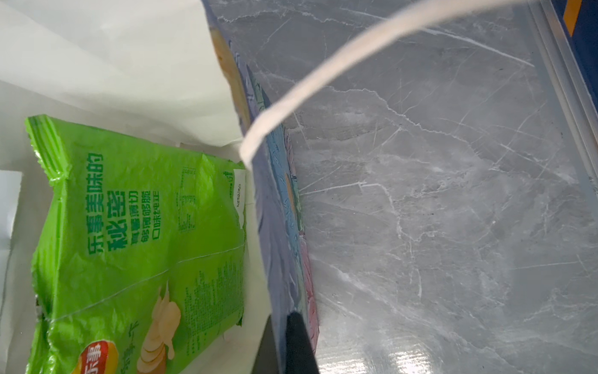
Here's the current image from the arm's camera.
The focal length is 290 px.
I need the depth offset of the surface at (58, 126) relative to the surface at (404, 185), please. -0.229 meters
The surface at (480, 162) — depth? 0.332 meters
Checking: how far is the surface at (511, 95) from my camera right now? 0.335 meters
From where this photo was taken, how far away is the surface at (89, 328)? 0.117 meters
